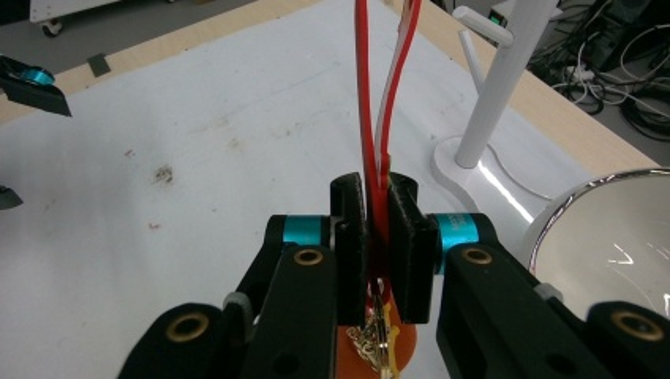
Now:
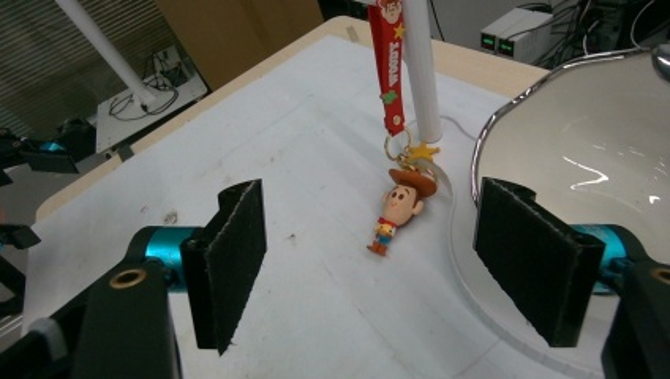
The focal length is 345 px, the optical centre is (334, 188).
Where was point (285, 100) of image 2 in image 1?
[306, 59]
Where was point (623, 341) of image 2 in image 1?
on the gripper
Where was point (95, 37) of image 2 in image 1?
out of view
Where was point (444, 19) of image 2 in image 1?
out of view
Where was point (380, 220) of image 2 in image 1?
hidden
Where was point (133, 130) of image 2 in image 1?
[83, 5]
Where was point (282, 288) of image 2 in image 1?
hidden
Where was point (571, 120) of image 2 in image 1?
[631, 212]
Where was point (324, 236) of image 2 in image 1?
hidden
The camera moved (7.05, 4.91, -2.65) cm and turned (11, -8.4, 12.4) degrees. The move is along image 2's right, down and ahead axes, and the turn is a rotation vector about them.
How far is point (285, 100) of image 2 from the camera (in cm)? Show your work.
Same point in image 1: (306, 59)
Lens distortion: small
With the camera's turn undone = (306, 59) rotated by (-11, 8.4, -12.4) degrees = (338, 133)
Parallax in x = 338 - 285 = 53 px
Pixels from centre = 338 - 334 = 4 px
Depth = (focal length * move right - pixels from centre * move ahead) / parallax = (345 * 7.05 - 4 * (-2.65)) / 53 = (2432.25 - (-10.6)) / 53 = 2442.85 / 53 = 46.1 cm
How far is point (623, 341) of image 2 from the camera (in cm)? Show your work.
Same point in image 1: it moves with the camera, so can't triangulate
Estimated depth ~ 6.2 cm
